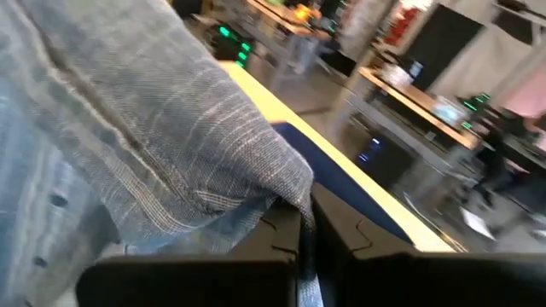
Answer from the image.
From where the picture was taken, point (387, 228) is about 55.3 centimetres away.
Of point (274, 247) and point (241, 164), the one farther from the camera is point (241, 164).
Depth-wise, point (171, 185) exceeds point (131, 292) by 7.9 centimetres.
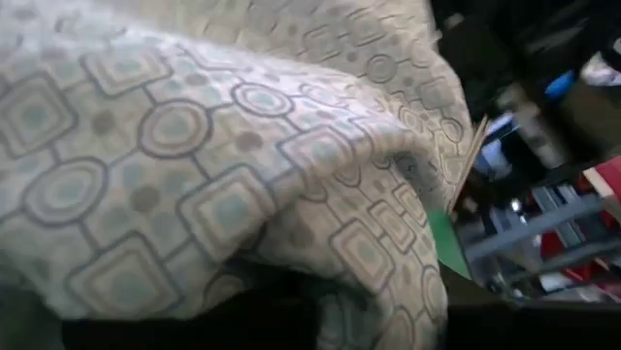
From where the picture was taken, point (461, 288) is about 6.1 centimetres away.
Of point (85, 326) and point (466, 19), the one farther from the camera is point (466, 19).
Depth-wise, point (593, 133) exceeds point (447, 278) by 7.0 centimetres.
